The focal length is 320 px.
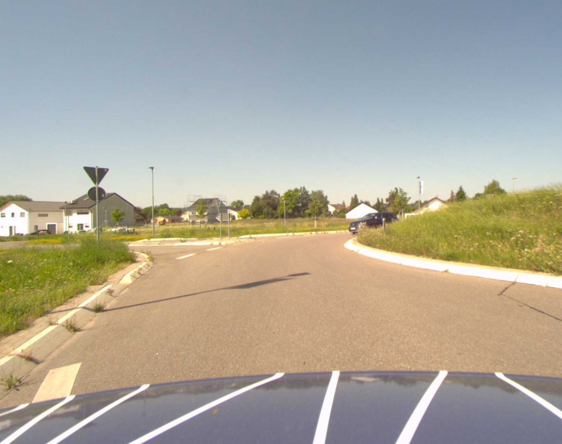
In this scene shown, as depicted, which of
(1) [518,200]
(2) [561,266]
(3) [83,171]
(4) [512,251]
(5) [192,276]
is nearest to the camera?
(2) [561,266]

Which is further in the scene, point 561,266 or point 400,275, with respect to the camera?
point 400,275

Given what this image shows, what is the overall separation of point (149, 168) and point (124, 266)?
22.8m

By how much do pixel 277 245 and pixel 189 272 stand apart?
8074 mm

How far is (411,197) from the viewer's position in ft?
118

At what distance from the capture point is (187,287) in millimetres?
8005

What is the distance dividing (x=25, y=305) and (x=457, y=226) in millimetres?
10106

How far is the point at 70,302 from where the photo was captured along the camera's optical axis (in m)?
6.63

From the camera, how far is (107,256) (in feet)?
36.4

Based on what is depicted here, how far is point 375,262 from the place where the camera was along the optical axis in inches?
366

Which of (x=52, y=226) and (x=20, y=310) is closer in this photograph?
(x=20, y=310)

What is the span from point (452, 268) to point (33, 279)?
9681 mm

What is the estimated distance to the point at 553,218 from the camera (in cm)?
914

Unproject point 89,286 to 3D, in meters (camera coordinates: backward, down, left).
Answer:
(-7.96, 1.41, 4.10)

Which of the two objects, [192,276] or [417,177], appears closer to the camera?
[192,276]

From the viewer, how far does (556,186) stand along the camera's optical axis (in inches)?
429

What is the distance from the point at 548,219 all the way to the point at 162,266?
12200mm

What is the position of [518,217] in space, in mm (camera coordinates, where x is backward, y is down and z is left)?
(-9467, -147, -8033)

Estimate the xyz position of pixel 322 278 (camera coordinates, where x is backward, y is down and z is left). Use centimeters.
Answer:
(-774, 138, -108)

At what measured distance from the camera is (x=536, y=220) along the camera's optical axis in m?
7.99

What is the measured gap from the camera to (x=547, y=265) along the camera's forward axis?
515 centimetres

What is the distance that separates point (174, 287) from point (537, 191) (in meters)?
13.2

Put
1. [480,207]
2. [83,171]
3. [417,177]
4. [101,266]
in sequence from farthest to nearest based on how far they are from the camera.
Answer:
[417,177] → [83,171] → [480,207] → [101,266]
